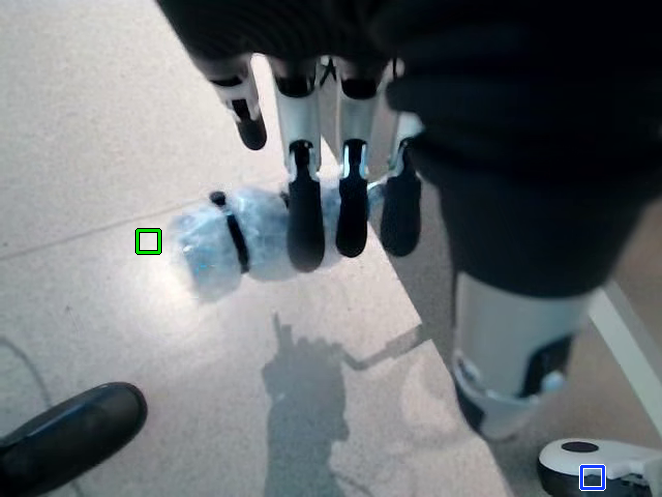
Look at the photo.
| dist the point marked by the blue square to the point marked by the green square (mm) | 600 |
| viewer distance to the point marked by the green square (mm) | 401 |
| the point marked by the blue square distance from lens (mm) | 376 |
